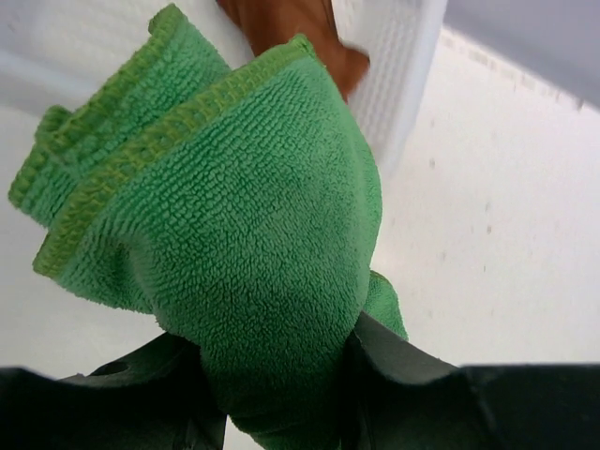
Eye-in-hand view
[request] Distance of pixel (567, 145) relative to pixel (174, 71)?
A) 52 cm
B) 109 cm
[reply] A
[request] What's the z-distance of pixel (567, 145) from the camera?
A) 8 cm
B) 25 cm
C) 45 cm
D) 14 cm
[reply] C
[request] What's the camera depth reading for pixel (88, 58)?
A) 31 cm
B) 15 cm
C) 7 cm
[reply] A
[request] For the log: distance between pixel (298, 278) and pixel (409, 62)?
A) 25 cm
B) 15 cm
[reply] A
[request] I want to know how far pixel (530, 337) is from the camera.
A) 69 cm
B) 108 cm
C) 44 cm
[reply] C
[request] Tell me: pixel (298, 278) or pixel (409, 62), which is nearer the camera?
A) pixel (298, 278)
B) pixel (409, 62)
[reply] A
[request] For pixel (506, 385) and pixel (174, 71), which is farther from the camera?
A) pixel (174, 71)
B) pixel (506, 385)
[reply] A
